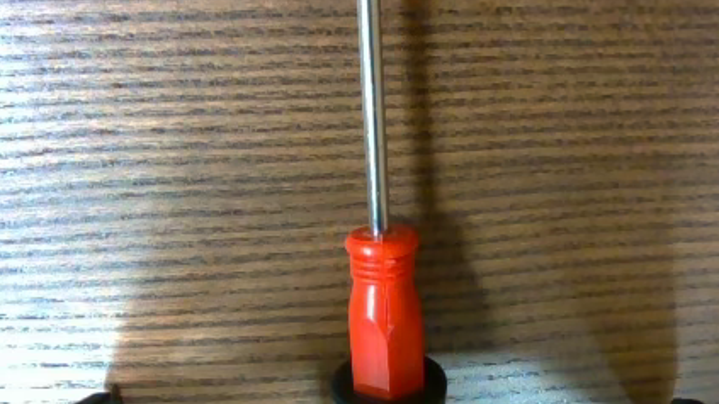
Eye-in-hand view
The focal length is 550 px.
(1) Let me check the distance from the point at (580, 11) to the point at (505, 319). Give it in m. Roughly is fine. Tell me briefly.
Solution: Around 0.05 meters.
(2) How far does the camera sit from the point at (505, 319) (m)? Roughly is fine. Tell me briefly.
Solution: 0.09 meters from the camera.
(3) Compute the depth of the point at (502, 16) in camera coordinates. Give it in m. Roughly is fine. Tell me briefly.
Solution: About 0.08 meters from the camera.
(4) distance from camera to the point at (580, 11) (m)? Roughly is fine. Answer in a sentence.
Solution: The point at (580, 11) sits about 0.08 meters away.
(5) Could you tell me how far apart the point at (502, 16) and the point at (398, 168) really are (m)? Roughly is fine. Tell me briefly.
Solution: Just about 0.03 meters.
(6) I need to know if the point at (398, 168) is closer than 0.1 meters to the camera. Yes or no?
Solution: Yes
